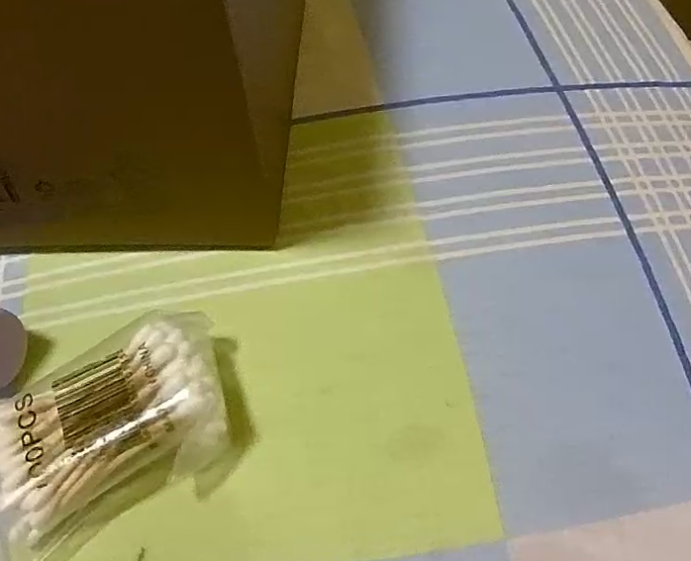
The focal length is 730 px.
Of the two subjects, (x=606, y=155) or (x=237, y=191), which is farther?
(x=606, y=155)

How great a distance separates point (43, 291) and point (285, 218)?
92mm

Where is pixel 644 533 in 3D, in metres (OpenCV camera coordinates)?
(0.090, 0.069, 0.195)

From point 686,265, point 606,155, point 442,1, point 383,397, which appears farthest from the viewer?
point 442,1

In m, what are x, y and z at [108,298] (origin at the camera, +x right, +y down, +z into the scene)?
(-0.082, 0.005, 0.251)

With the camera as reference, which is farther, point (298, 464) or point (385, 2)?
point (385, 2)

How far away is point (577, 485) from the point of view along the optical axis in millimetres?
205

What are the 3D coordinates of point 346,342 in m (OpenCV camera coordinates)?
(0.001, 0.020, 0.236)

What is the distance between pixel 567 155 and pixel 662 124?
52 mm

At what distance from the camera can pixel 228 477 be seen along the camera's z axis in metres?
0.211

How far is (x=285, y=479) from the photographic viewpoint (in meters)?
0.210

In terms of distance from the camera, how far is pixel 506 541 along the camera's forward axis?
0.196m

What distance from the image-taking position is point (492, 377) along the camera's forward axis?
0.742 feet

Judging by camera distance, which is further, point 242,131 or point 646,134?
point 646,134

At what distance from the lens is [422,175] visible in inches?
10.78

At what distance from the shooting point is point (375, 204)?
0.876 ft

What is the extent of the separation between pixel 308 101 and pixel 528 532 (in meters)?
0.188

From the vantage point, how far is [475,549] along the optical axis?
19.5 centimetres

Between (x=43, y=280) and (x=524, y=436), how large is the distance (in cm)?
17.6

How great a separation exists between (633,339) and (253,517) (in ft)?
0.440

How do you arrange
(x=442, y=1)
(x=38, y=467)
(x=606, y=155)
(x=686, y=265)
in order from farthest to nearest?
(x=442, y=1), (x=606, y=155), (x=686, y=265), (x=38, y=467)

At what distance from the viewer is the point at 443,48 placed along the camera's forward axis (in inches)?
12.41

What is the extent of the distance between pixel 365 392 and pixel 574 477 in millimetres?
69
